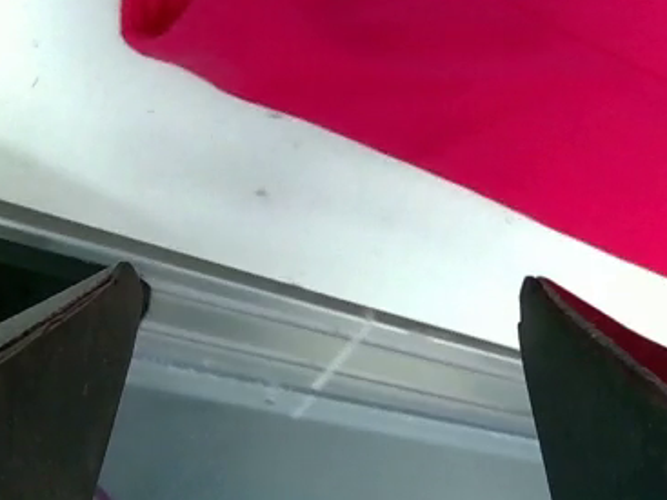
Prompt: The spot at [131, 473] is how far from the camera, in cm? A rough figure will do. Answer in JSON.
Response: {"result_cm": 44}

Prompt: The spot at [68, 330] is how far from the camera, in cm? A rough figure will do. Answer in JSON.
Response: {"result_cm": 12}

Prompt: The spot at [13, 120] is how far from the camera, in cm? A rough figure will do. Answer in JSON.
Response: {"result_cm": 25}

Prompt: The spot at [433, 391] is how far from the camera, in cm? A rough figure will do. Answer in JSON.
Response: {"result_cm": 41}

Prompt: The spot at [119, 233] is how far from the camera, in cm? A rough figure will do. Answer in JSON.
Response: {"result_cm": 29}

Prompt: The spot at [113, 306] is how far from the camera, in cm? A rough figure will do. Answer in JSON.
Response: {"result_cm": 14}

